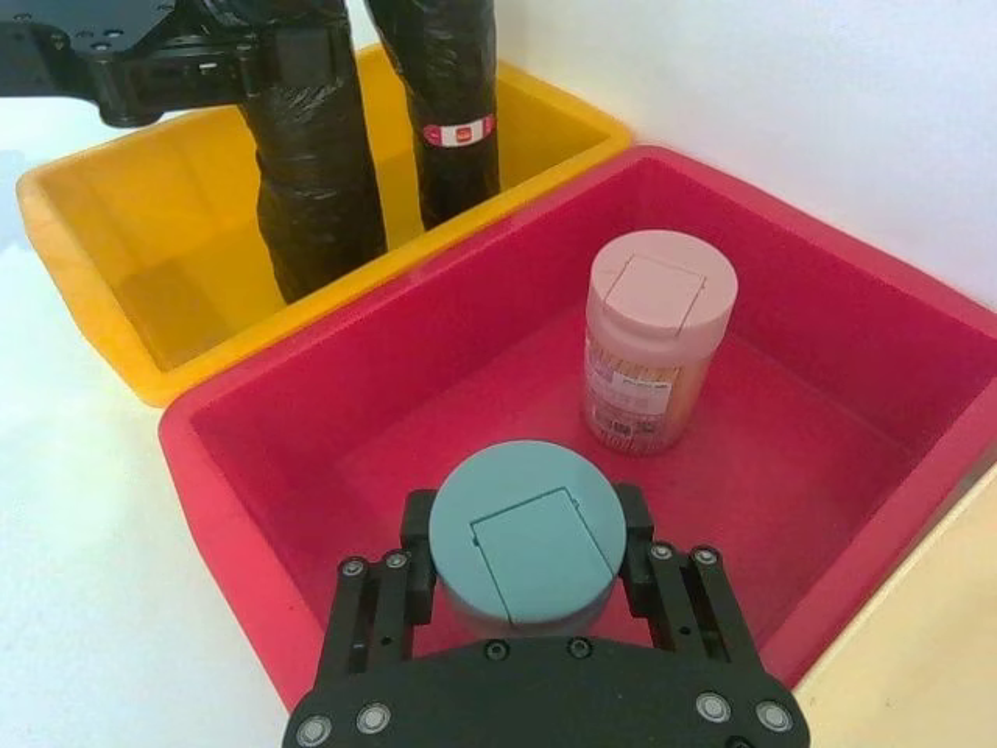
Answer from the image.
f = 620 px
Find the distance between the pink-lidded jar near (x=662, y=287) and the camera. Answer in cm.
20.6 centimeters
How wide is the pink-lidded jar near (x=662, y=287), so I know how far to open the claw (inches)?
1.7 inches
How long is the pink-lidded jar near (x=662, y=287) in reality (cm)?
8.9 centimeters
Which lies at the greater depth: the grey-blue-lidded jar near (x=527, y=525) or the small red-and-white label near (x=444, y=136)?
the small red-and-white label
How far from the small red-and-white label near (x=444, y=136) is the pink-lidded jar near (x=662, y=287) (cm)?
14.2 centimeters
